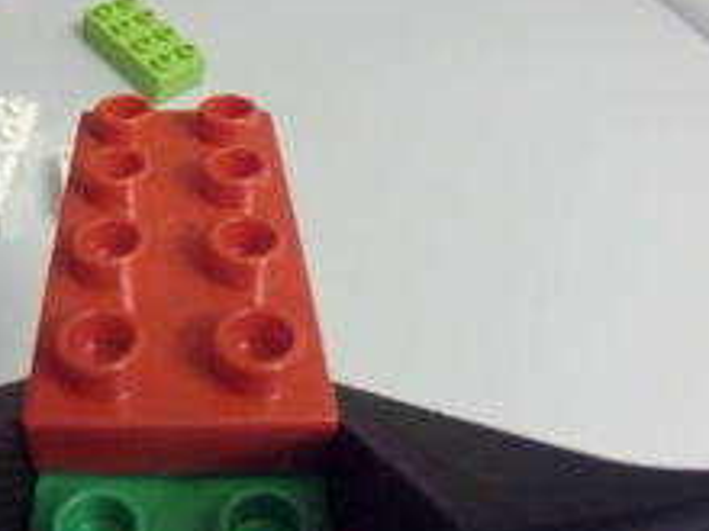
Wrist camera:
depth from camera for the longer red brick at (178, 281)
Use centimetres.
Depth: 8.3 cm.
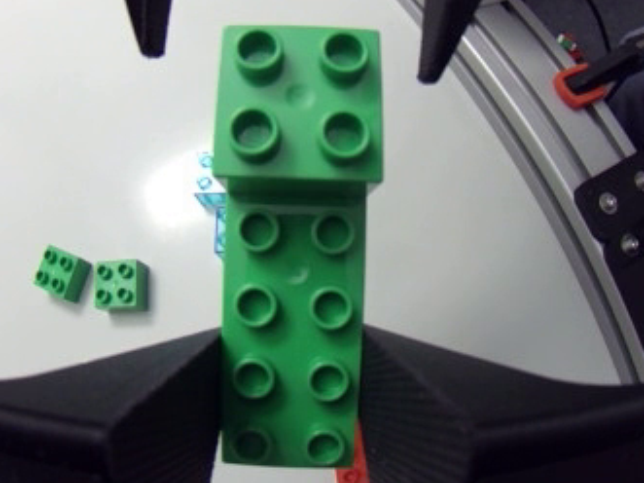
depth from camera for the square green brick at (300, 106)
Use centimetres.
Depth: 8.6 cm.
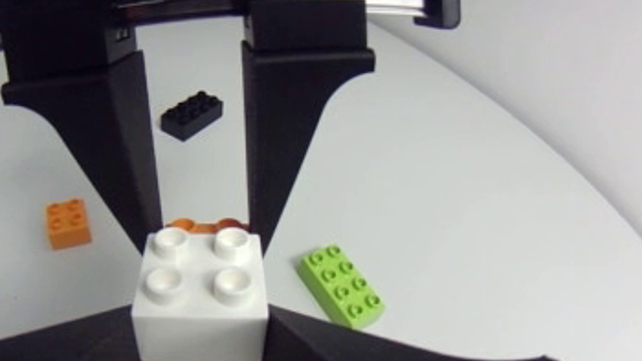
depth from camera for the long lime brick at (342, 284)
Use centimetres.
Depth: 28.4 cm.
